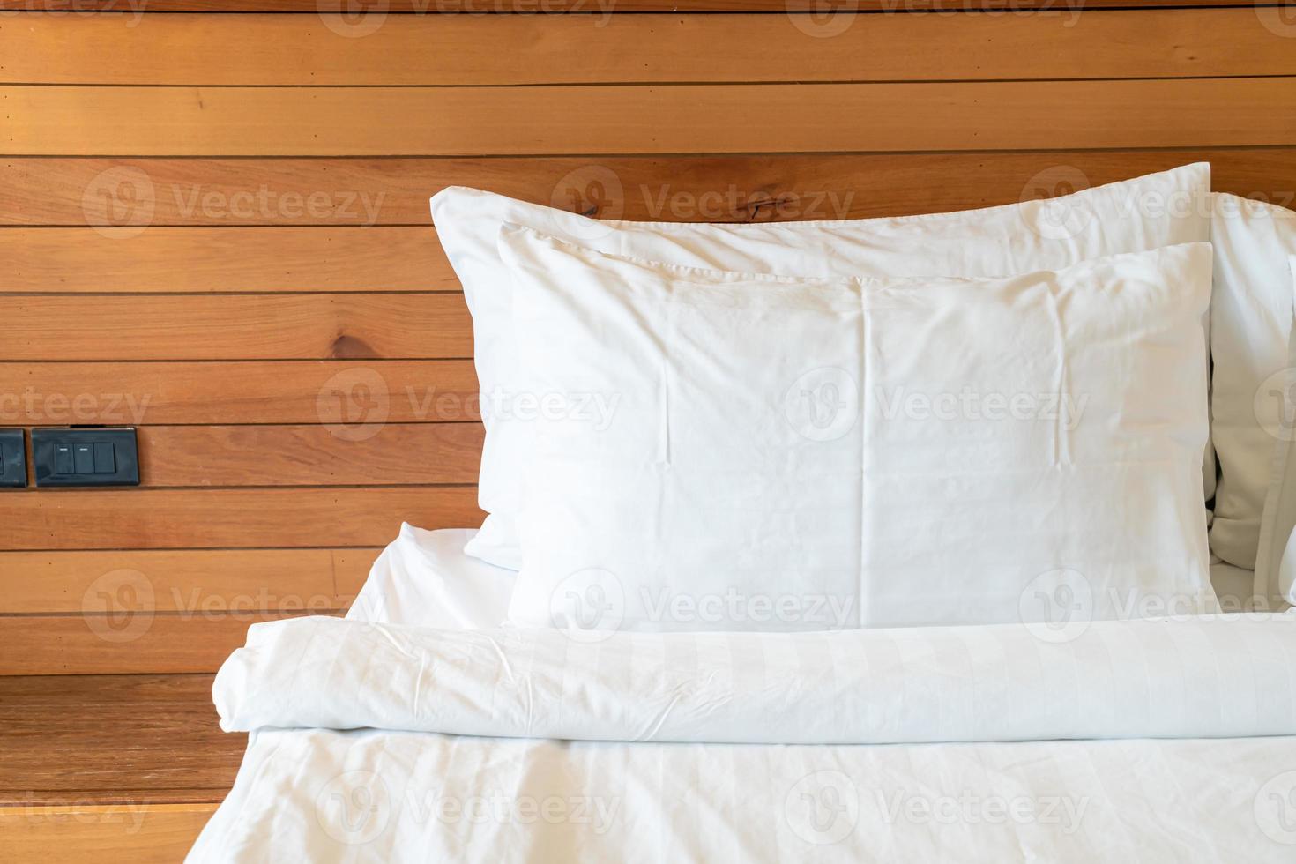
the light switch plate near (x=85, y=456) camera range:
1.58 m
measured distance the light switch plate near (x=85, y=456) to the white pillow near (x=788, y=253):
0.78 m
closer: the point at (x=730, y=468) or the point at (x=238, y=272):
the point at (x=730, y=468)
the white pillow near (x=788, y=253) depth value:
1.41 m
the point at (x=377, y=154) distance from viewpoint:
1.55 m
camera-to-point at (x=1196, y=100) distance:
1.55 m
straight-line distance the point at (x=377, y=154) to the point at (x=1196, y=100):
0.86 m
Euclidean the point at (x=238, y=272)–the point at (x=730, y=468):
0.64 m
